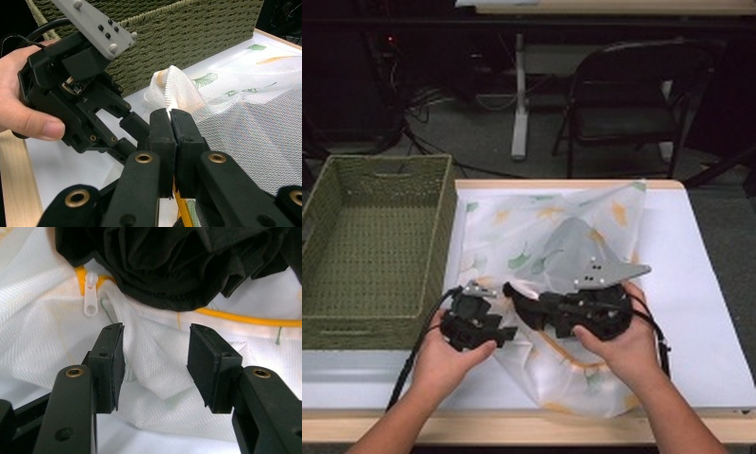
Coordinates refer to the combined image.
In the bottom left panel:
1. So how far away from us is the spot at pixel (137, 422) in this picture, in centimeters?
12.0 cm
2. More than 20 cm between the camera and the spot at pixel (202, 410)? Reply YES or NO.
NO
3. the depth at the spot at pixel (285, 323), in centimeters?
17.5 cm
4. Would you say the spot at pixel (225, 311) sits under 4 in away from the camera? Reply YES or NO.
NO
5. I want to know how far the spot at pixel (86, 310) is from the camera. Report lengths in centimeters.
12.0 cm
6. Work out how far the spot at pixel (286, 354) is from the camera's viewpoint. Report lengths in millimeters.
170 mm
